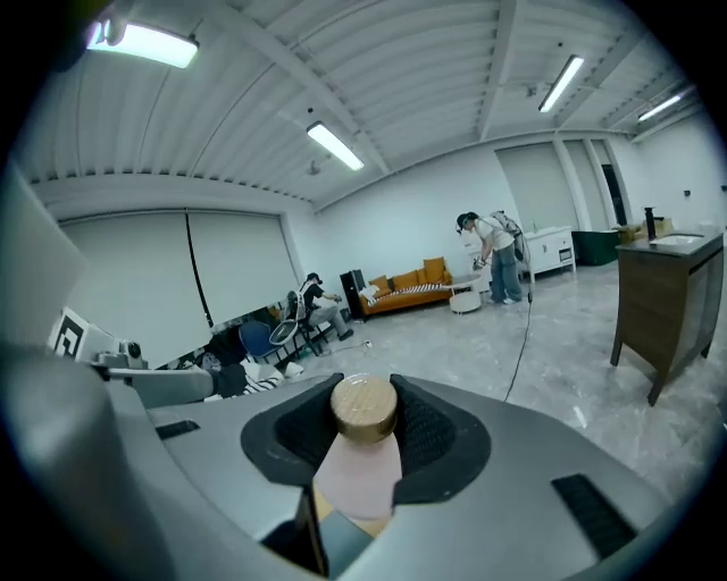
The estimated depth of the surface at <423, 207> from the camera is 316 cm.
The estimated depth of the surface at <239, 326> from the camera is 222 cm.
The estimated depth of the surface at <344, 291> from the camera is 389 cm.
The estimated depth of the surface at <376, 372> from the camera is 164 cm.
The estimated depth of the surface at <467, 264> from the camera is 301 cm.
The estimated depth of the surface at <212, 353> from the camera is 162 cm.
